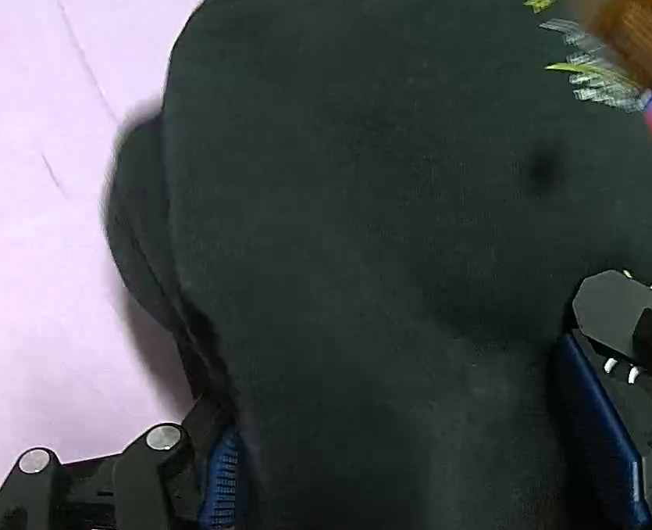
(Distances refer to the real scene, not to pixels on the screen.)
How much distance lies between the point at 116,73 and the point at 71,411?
4.80 inches

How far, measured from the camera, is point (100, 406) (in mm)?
107

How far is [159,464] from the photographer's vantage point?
74 mm

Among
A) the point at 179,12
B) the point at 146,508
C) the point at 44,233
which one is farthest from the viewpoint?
the point at 179,12

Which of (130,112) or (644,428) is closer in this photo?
(644,428)

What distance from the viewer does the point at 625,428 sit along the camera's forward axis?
6.7 centimetres

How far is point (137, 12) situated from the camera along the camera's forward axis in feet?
0.599

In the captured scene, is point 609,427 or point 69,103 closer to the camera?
point 609,427

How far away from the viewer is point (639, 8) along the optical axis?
52.8 centimetres

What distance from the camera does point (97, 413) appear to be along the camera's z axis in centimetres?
10.6

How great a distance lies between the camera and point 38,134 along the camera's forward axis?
0.136m

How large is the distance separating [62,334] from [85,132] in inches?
2.73

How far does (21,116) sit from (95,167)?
0.038 meters

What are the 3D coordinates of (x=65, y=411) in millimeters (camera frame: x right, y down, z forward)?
(-66, 37, 103)

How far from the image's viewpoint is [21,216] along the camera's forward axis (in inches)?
4.77

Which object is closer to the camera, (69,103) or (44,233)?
(44,233)

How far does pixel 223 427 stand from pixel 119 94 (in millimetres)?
129

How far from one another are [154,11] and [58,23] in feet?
0.150

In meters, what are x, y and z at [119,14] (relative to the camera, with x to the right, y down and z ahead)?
(-0.097, -0.105, 0.178)

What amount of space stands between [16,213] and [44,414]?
0.193 ft

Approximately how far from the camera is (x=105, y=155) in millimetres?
143

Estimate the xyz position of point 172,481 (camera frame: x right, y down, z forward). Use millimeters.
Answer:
(-28, 37, 74)

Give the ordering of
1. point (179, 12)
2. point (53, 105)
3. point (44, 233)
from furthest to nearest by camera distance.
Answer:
point (179, 12) > point (53, 105) > point (44, 233)
